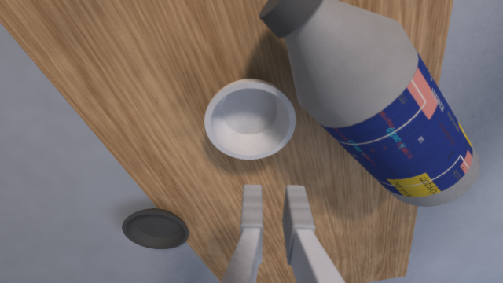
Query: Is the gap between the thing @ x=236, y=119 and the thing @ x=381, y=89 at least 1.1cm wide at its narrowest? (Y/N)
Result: N
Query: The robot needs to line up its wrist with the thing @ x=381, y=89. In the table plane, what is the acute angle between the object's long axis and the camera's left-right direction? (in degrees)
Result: 44
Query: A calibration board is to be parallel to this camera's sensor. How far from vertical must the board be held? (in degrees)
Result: 54
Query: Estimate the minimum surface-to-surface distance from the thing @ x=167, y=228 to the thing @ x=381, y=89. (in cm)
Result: 16.6
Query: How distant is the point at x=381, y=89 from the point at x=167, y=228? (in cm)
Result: 24.0
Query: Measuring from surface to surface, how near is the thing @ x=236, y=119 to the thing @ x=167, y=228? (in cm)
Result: 10.2
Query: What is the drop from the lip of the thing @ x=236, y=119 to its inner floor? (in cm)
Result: 1.7
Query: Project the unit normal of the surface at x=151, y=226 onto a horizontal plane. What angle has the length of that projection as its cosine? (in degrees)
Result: 90
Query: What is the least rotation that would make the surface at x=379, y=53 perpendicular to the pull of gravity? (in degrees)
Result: 38
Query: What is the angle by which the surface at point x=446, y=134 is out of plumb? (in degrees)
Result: 56
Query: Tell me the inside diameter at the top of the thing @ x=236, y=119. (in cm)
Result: 5.3
